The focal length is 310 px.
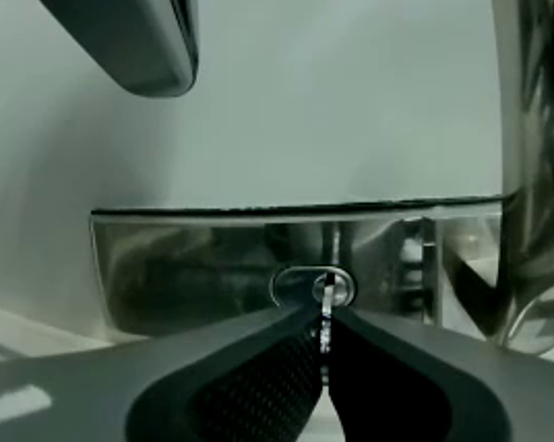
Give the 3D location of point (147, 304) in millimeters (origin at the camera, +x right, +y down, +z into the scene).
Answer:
(-72, 47, 175)

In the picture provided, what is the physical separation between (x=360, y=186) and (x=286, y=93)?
5.6cm

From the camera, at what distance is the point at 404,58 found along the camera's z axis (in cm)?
12.2

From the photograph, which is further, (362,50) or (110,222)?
(110,222)

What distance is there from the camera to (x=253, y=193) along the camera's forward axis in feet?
0.50

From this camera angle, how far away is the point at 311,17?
0.418ft

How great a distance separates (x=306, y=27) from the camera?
5.08 inches

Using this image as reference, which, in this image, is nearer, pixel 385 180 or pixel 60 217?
pixel 385 180

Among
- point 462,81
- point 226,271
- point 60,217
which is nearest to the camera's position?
point 462,81

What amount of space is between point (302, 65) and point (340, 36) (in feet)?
0.07

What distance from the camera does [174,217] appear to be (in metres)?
0.16

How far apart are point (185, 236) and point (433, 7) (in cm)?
16.6

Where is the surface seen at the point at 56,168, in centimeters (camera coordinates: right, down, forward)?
(-13.6, -2.7, 17.7)

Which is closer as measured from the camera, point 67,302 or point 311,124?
point 311,124

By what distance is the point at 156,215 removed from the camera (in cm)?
16.7

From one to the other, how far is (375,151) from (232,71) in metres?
0.08

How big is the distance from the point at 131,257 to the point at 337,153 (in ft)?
0.41

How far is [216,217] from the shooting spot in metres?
0.16

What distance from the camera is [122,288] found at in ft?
0.58

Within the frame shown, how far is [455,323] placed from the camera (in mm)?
131

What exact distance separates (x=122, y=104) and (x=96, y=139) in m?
0.03

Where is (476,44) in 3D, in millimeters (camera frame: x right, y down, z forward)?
(93, -82, 112)

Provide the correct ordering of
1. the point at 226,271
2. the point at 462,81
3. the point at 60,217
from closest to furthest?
the point at 462,81
the point at 226,271
the point at 60,217
